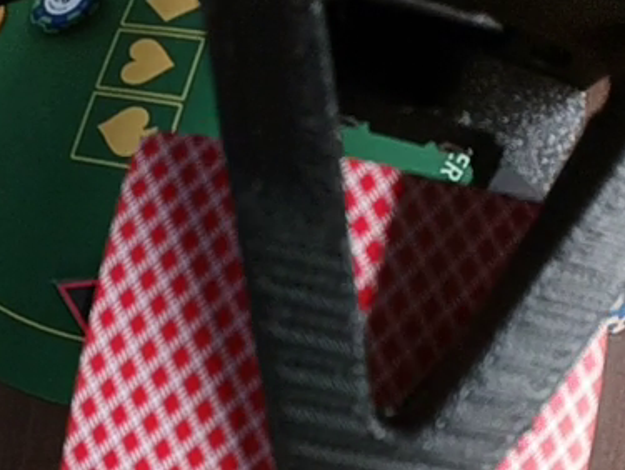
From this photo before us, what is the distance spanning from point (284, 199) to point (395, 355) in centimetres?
2.5

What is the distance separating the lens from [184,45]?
31.2 centimetres

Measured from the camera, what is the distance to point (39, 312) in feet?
0.89

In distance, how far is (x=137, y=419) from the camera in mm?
58

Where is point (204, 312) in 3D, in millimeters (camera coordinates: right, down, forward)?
(-12, 9, 61)

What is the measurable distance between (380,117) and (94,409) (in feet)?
0.21

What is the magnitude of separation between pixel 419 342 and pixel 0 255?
28.6cm

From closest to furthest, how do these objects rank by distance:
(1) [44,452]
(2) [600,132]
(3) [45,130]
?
(2) [600,132] < (1) [44,452] < (3) [45,130]

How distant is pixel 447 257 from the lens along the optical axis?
64 mm

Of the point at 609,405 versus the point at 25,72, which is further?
the point at 25,72

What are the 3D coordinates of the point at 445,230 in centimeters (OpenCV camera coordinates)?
(1.6, -0.1, 6.5)

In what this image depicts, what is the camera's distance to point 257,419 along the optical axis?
2.29 inches

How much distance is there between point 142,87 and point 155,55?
0.02m

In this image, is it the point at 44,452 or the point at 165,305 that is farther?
the point at 44,452

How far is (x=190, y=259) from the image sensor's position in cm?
6.3

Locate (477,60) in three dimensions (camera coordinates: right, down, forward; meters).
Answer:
(0.029, -0.031, 0.093)

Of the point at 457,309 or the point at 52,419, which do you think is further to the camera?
the point at 52,419

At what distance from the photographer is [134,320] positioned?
0.198 feet

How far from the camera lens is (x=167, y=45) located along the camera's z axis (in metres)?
0.31

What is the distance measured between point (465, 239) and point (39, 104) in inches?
12.11

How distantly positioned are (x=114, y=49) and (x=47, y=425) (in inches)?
8.66

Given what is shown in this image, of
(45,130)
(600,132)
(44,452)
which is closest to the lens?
(600,132)

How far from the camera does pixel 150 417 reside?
0.06 m
